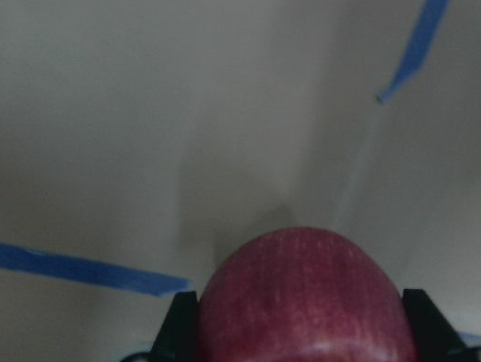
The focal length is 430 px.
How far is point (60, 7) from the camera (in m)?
0.144
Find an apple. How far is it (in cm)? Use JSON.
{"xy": [298, 304], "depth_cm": 12.0}
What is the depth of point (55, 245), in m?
0.167
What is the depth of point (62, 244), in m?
0.167
